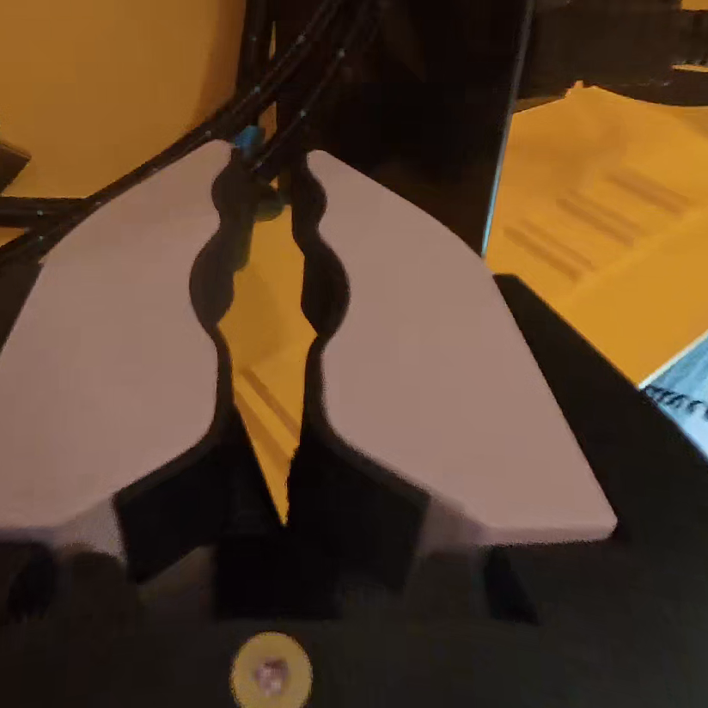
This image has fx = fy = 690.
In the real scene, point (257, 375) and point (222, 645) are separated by 125 millimetres, point to point.
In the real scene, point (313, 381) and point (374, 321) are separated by 13 millimetres, point to point.
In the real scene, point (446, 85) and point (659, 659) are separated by 91 millimetres, point to point.
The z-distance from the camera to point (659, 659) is 65 millimetres.
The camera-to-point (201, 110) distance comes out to 163 millimetres.
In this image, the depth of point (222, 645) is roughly 57 millimetres.
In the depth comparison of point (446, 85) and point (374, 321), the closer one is point (374, 321).
